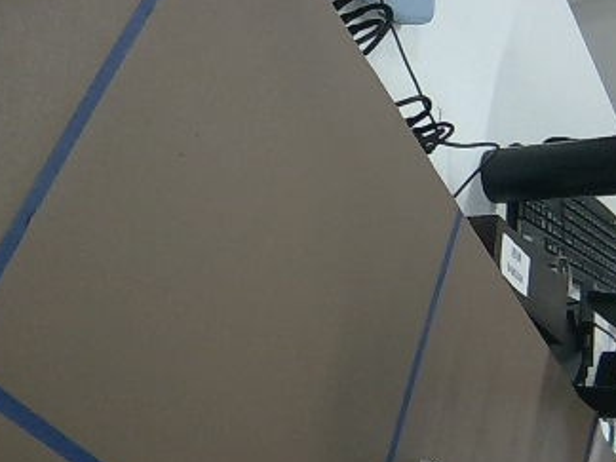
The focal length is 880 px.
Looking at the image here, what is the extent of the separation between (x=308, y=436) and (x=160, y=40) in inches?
11.60

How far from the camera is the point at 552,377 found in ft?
3.354

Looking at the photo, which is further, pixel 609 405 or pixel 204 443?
pixel 609 405

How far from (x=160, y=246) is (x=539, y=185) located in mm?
707

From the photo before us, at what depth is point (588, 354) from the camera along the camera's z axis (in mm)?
1311

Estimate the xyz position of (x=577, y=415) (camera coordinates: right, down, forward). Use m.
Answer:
(0.310, 0.213, 1.076)

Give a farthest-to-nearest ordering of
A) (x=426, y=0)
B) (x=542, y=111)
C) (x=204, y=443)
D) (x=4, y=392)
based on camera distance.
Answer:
(x=542, y=111) > (x=426, y=0) > (x=204, y=443) > (x=4, y=392)

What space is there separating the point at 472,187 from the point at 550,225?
20.6 cm

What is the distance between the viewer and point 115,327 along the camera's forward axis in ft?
1.594

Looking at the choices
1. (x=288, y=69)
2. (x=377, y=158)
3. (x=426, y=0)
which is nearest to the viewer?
(x=288, y=69)

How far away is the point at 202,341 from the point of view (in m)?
0.547

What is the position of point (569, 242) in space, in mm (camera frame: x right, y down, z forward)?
(379, 15, 1340)

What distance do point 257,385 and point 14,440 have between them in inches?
7.71

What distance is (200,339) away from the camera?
545 mm

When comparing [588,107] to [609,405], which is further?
[588,107]

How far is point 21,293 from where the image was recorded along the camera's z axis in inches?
17.14

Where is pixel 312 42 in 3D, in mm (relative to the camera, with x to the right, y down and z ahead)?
(4, -142, 665)

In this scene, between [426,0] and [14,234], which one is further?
[426,0]

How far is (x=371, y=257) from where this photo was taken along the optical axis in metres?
0.719

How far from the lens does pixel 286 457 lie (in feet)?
2.005

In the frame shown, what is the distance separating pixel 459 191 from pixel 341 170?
0.425 m

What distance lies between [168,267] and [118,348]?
6.1 cm

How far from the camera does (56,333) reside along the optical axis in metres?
0.452
